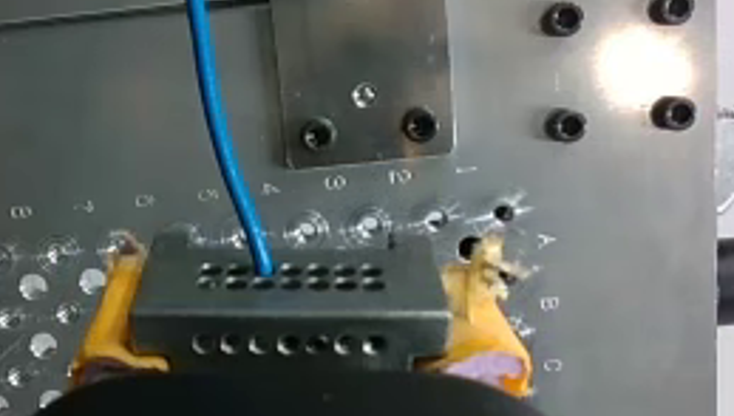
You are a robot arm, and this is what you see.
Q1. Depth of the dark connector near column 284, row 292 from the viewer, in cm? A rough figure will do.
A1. Approximately 12 cm

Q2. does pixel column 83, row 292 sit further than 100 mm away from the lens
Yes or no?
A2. Yes

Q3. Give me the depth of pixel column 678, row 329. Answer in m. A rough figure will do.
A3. Approximately 0.27 m

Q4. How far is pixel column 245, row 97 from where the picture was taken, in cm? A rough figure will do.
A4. Approximately 26 cm

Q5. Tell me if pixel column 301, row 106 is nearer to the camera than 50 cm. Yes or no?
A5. Yes

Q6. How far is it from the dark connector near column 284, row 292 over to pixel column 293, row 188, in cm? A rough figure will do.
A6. Approximately 15 cm

